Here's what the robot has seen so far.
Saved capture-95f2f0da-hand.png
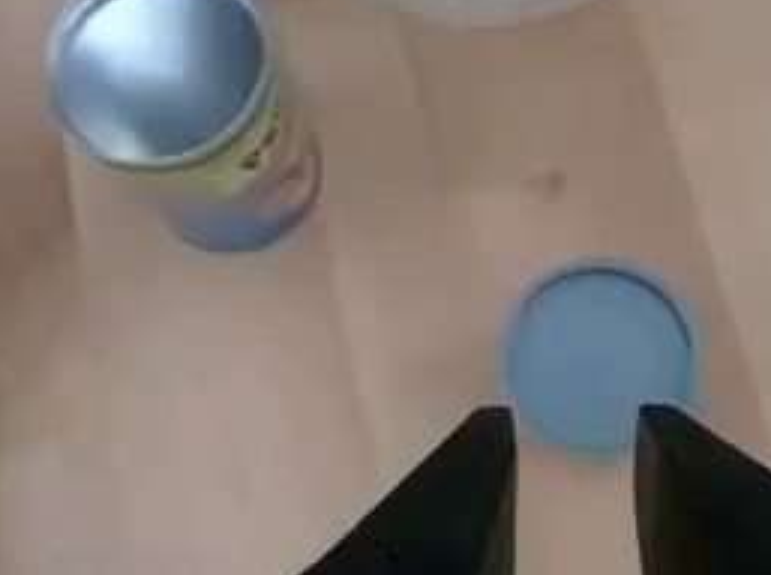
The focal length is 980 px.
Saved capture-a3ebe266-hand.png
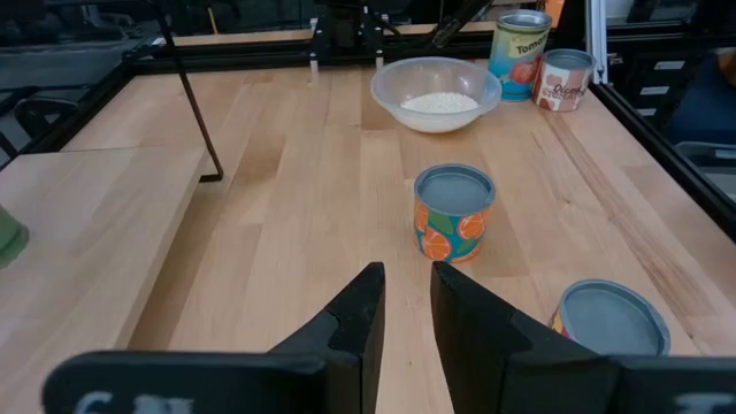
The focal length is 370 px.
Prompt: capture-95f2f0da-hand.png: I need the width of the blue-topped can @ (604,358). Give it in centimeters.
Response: 6.1 cm

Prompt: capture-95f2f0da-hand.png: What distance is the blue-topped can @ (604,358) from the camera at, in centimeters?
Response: 30.9 cm

